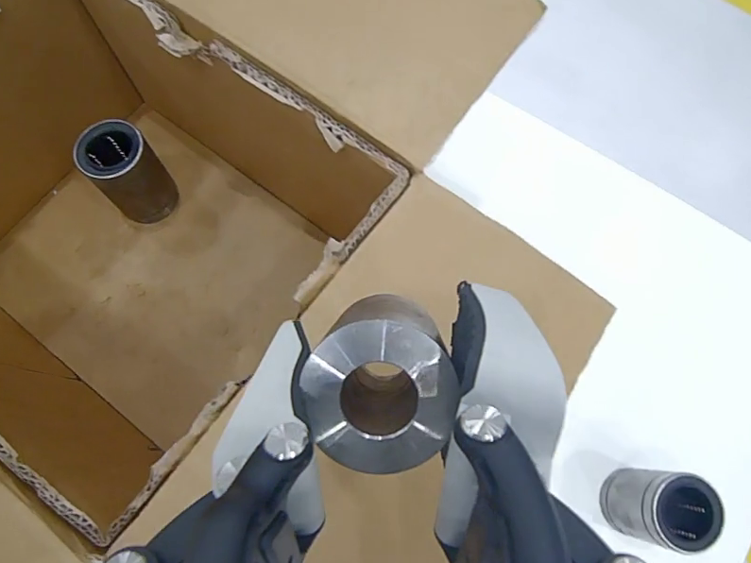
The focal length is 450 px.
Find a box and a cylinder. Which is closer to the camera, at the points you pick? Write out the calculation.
Box: at (22, 363), depth: about 29.4 cm
Cylinder: at (114, 155), depth: about 34.7 cm
Depths: 29.4 < 34.7
Closer to the camera: box
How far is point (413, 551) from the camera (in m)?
0.200
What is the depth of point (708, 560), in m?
0.341
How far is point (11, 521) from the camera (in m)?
0.184
